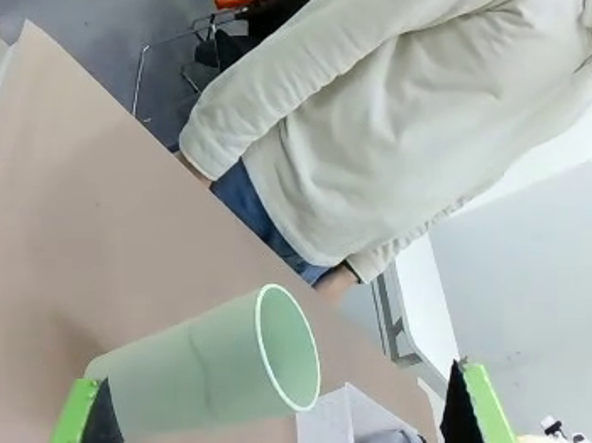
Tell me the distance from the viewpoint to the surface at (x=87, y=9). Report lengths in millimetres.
Roughly 2283 millimetres from the viewpoint.

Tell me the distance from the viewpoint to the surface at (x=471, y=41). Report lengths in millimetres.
Roughly 736 millimetres from the viewpoint.

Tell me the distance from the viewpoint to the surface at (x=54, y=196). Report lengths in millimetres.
Roughly 474 millimetres from the viewpoint.

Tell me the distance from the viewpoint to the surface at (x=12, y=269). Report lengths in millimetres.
Roughly 405 millimetres from the viewpoint.

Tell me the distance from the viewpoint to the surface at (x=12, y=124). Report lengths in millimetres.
Roughly 455 millimetres from the viewpoint.

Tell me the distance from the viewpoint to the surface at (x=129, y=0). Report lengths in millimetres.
Roughly 2649 millimetres from the viewpoint.

